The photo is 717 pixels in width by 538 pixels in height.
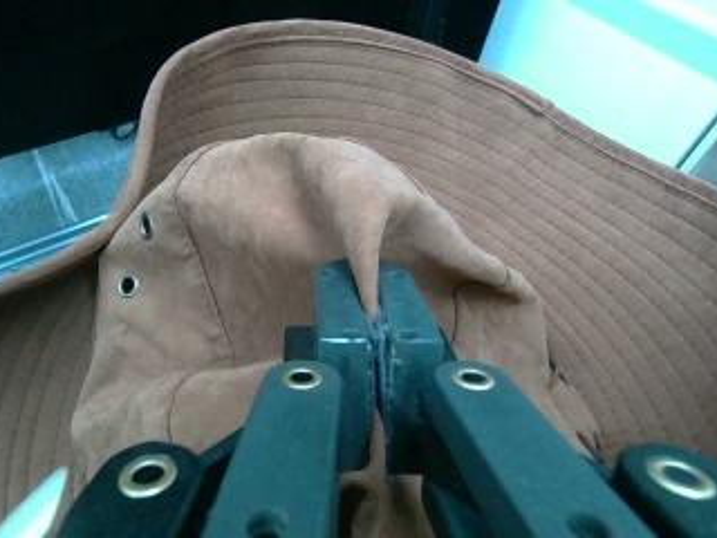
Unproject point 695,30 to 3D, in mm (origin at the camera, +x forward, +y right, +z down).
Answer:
(1178, 765, -545)

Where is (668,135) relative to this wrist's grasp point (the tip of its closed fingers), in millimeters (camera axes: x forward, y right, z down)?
(1212, 798, -351)

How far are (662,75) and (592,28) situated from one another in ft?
0.694

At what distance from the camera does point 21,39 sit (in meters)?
0.960

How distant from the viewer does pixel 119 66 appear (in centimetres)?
113.3

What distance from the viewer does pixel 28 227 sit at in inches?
46.97

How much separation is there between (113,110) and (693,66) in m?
1.429

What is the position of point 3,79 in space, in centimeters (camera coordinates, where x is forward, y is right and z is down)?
(99.9, -78.1, -41.8)

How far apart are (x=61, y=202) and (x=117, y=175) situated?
0.169 metres

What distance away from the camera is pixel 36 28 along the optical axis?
3.154 ft

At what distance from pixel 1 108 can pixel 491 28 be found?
4.466 feet

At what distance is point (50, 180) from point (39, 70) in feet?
1.186

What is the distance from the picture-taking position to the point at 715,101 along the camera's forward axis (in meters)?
1.219

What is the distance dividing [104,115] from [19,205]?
34.1 cm

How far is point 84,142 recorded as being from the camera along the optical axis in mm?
1401

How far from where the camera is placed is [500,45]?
60.24 inches

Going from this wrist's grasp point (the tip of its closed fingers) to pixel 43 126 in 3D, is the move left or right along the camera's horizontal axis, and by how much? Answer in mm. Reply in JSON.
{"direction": "left", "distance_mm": 782}

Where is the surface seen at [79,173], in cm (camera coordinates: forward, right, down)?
(132.4, -79.8, -27.3)

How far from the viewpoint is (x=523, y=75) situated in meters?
1.531

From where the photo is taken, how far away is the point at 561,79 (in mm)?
1452
